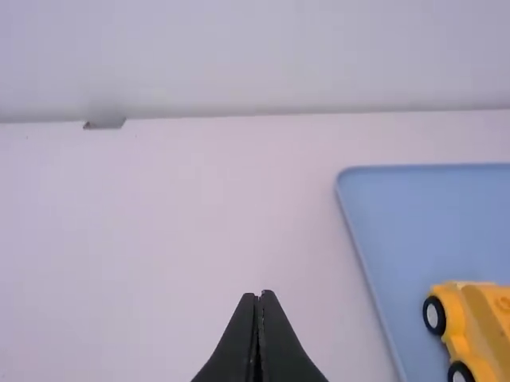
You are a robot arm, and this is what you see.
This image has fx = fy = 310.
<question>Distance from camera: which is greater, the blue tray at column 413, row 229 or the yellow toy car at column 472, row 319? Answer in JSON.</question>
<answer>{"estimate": "blue tray"}</answer>
